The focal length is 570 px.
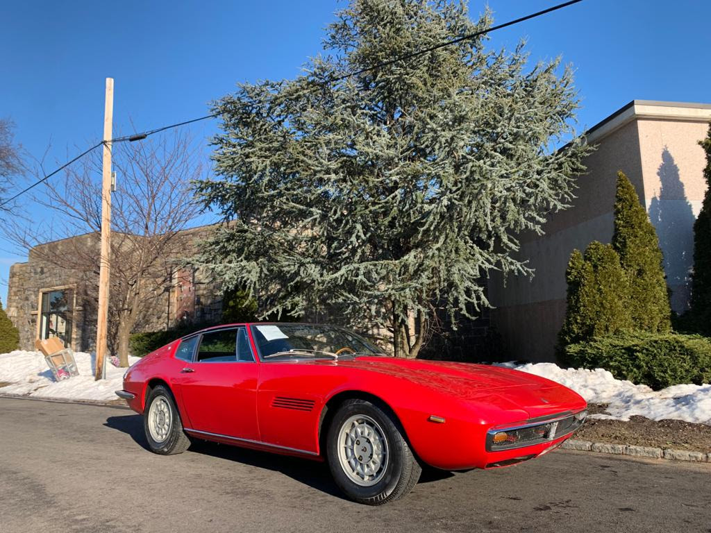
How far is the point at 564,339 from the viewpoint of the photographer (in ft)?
35.8

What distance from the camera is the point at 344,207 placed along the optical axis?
10711 millimetres

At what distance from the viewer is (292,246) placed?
11.8m

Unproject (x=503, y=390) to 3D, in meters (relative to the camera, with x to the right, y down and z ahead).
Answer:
(1.11, 0.93, 4.29)

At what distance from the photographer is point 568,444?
6457 millimetres

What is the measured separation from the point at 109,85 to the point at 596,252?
42.1ft

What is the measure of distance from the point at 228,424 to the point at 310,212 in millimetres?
6145

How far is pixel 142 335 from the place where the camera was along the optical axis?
1972 centimetres

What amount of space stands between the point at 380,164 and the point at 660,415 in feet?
19.3

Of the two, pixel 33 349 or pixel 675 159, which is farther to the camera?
pixel 33 349

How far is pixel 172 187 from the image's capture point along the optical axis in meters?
16.2

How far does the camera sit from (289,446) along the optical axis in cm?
466

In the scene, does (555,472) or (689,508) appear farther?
(555,472)

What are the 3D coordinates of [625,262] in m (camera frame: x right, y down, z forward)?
(5.09, -0.07, 10.72)

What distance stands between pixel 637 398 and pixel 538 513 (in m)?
5.03

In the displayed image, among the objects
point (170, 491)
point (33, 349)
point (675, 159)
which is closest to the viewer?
point (170, 491)

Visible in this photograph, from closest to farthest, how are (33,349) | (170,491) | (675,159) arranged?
(170,491) → (675,159) → (33,349)

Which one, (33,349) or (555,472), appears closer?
(555,472)

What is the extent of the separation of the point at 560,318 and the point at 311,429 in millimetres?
10922

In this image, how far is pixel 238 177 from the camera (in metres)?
11.9

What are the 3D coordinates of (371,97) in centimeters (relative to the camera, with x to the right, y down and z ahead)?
(32, -342, 1152)

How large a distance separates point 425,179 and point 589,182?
17.4ft

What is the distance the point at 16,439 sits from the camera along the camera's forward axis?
24.7ft
